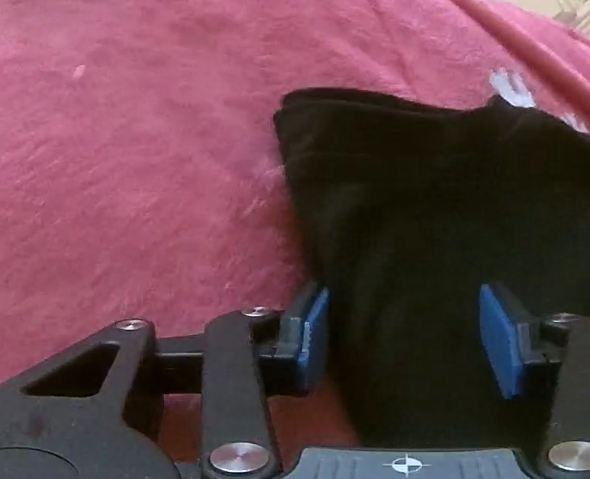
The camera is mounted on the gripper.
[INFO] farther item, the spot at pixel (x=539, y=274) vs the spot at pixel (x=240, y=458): The spot at pixel (x=539, y=274).
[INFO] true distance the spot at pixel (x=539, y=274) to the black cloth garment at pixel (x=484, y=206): 30 millimeters.
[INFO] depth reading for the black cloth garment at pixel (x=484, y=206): 176 millimeters.
